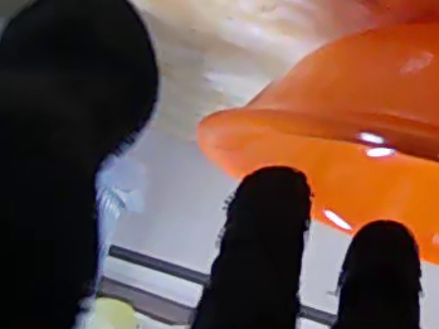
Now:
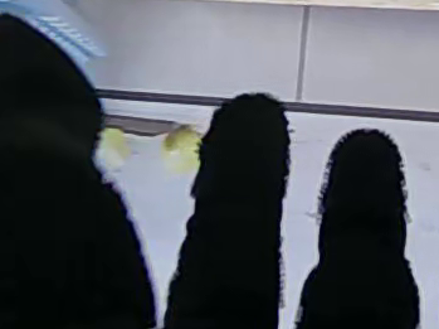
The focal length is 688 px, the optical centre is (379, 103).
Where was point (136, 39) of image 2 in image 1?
[181, 194]
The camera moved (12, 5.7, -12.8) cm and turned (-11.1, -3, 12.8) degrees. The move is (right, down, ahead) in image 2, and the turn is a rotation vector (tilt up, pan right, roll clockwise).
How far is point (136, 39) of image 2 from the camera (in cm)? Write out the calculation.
In image 1: (181, 194)
Lens distortion: small
With the camera's turn undone = (181, 194) rotated by (11.1, 3, -12.8) degrees = (231, 97)
Shift in x = 231 - 136 = 95 px
Pixels from centre = 231 - 379 = -148 px
Depth = (focal length · move right - pixels from centre · move ahead) / shift = (688 · 12 - (-148) · (-12.8)) / 95 = (8256 - 1894.4) / 95 = 6361.6 / 95 = 67.0 cm
